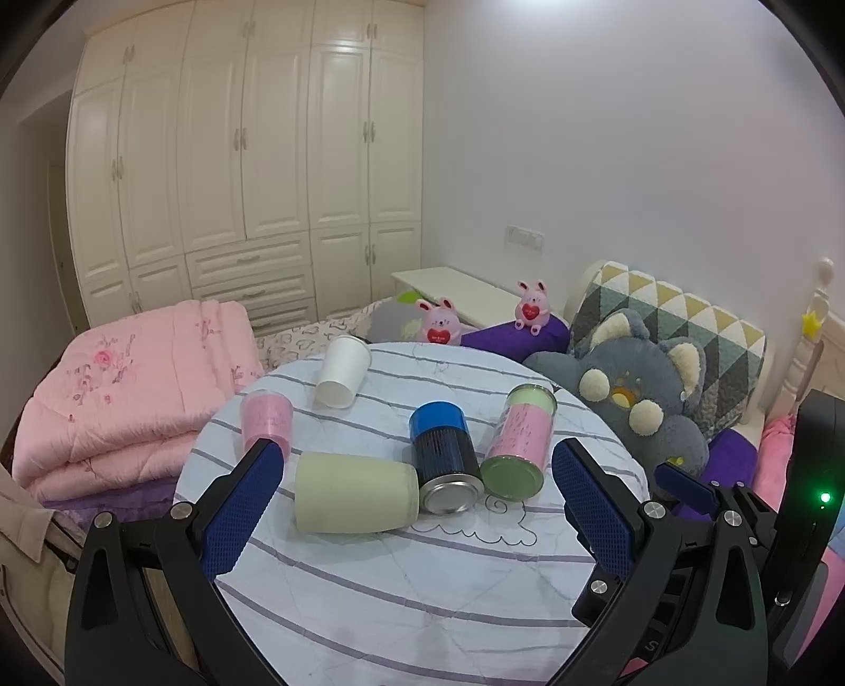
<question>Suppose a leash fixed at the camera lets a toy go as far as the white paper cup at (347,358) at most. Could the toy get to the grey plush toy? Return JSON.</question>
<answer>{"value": "no"}</answer>
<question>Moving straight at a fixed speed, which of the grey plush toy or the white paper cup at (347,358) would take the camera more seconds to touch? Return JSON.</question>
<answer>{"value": "the grey plush toy"}</answer>
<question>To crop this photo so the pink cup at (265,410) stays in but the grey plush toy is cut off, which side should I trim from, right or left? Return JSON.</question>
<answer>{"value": "right"}</answer>
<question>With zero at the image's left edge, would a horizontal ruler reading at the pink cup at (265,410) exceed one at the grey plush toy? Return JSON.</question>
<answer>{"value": "no"}</answer>
